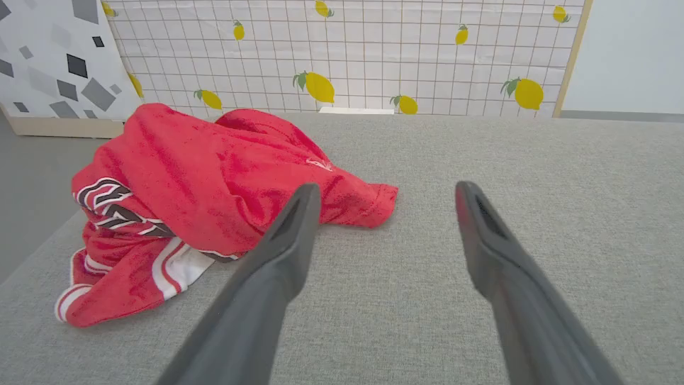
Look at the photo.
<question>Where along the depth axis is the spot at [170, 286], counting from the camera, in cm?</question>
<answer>25.6 cm</answer>
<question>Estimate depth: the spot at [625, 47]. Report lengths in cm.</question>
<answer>93.5 cm</answer>
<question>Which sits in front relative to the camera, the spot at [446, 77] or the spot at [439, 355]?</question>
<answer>the spot at [439, 355]</answer>
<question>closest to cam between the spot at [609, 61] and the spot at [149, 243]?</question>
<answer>the spot at [149, 243]</answer>
